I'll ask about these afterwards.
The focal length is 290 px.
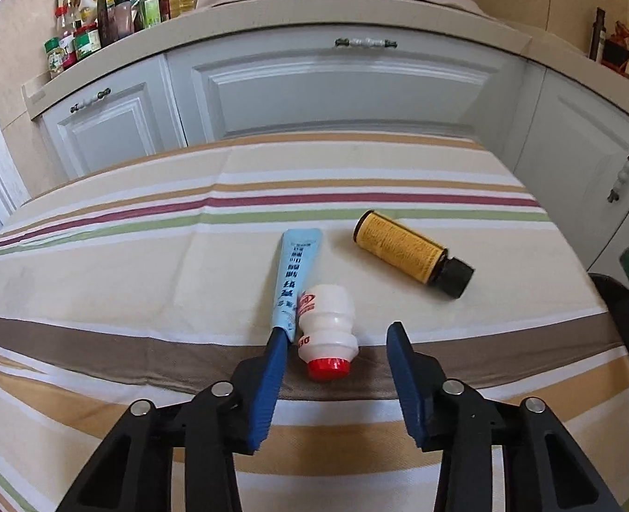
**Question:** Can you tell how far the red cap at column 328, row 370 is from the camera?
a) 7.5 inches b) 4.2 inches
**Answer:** b)

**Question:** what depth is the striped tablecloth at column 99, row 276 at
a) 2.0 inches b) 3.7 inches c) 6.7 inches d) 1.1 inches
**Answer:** c)

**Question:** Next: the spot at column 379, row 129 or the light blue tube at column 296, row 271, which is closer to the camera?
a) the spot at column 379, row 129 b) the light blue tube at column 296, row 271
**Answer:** b)

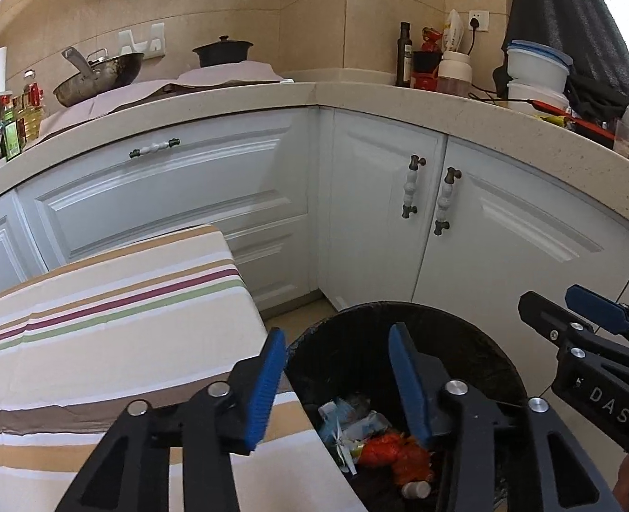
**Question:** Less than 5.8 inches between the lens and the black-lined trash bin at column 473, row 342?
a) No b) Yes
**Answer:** a)

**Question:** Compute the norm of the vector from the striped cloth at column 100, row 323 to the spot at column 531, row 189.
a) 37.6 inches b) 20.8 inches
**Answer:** b)

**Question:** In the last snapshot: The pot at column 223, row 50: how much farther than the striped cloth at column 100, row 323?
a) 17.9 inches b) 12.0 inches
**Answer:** a)

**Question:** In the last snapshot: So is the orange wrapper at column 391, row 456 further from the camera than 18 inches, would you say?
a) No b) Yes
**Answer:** a)

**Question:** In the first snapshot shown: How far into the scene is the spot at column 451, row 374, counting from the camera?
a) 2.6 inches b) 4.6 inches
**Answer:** b)

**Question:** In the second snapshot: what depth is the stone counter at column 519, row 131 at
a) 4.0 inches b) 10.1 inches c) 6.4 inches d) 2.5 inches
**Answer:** b)

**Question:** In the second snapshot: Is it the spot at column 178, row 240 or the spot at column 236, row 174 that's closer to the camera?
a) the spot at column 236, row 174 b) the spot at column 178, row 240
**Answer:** b)

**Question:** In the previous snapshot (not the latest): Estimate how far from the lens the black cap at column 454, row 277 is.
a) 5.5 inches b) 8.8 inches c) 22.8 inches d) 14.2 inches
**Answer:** a)

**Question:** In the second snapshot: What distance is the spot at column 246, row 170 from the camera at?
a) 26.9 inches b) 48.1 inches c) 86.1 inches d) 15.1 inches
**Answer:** a)

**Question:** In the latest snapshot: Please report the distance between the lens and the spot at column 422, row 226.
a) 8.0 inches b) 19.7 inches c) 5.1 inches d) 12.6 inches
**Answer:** b)

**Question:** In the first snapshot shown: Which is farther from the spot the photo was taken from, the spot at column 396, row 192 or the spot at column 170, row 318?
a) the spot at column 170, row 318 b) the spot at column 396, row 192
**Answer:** b)

